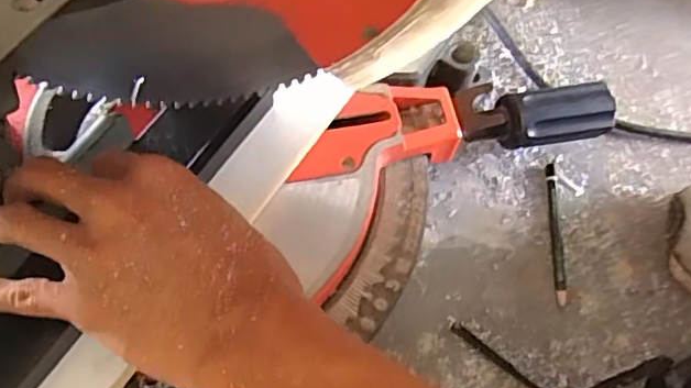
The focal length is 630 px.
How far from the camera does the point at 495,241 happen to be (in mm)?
462

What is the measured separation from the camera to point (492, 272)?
453mm

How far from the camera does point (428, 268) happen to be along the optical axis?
44.7 cm

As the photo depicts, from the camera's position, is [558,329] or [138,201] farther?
[558,329]

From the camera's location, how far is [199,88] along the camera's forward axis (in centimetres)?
34.2

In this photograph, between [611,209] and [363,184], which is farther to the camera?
[611,209]

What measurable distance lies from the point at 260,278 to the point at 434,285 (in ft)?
0.73

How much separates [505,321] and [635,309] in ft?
0.30

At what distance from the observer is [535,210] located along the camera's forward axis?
476 mm

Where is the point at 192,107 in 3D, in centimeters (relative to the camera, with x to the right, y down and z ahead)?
(-8.7, -4.9, 35.4)

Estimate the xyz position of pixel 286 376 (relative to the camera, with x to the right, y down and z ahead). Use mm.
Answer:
(-20, 61, 206)

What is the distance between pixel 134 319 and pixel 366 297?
0.17m

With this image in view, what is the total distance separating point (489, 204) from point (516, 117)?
0.07 meters

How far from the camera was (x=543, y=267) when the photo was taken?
0.46 meters

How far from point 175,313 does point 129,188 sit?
5.5 centimetres

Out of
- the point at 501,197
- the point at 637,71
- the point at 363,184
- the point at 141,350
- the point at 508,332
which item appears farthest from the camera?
the point at 637,71

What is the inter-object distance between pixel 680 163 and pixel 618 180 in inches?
1.97

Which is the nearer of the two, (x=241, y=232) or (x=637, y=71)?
(x=241, y=232)

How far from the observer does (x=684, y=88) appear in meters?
0.54

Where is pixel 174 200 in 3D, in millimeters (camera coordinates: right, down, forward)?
(-70, 3, 253)

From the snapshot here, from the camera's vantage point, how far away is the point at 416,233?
1.324ft

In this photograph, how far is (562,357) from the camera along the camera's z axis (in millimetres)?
432

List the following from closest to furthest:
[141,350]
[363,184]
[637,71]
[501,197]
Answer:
1. [141,350]
2. [363,184]
3. [501,197]
4. [637,71]
